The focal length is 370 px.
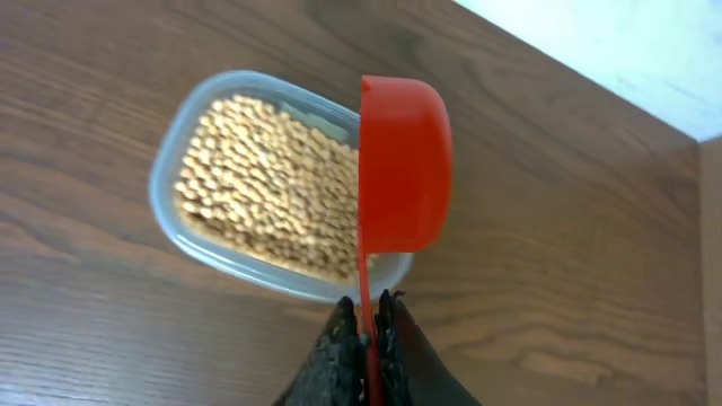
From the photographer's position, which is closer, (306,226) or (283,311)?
(306,226)

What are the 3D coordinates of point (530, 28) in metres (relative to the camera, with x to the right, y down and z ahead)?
(0.200, -0.199, 0.418)

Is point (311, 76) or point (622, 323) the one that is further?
point (622, 323)

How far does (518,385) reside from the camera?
0.34 meters

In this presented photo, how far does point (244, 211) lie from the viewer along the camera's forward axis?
22.5cm

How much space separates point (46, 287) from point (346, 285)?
18.7 cm

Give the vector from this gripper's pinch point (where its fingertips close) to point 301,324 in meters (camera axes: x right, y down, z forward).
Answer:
(-0.042, 0.059, 0.184)

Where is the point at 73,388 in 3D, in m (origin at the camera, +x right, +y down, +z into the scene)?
(-0.173, 0.114, 0.221)

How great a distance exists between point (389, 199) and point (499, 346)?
30.0cm

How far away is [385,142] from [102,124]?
24.3 cm

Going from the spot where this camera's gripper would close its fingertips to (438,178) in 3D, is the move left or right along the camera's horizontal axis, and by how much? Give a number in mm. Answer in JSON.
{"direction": "right", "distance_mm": 23}

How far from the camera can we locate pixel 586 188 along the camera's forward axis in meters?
0.43

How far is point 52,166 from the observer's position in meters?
0.24

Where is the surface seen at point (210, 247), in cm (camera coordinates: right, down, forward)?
(-8.0, 2.5, 19.8)

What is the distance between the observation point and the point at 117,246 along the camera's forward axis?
24.3 centimetres

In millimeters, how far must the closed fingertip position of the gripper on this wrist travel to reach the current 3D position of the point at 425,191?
43

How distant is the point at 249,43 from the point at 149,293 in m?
0.21

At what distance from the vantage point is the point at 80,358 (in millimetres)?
225

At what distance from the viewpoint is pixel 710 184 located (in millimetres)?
492

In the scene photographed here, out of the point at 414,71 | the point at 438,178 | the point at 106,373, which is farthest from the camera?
the point at 414,71

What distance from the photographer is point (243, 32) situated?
0.998 feet

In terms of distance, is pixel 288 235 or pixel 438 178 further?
pixel 288 235

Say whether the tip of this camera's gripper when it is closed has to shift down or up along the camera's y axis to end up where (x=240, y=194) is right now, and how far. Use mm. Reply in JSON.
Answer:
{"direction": "up", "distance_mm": 39}

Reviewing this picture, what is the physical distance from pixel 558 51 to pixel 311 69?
31.4 cm

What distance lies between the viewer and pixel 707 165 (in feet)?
1.65

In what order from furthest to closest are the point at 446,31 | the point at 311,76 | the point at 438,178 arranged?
the point at 446,31 → the point at 311,76 → the point at 438,178

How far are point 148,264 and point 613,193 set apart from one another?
499mm
